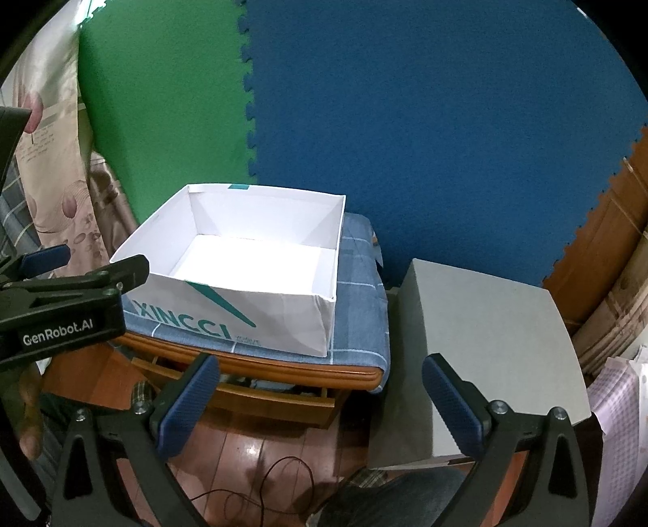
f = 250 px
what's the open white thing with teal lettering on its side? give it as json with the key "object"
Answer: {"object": "box"}
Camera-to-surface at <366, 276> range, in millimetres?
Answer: 414
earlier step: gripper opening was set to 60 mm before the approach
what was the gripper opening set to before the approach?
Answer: the gripper opening was set to 60 mm.
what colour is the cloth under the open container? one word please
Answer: blue
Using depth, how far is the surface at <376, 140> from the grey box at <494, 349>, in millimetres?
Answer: 488
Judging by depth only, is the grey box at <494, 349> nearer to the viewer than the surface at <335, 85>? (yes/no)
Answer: yes
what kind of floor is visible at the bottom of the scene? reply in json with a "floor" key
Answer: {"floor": "shiny reddish-brown floor"}
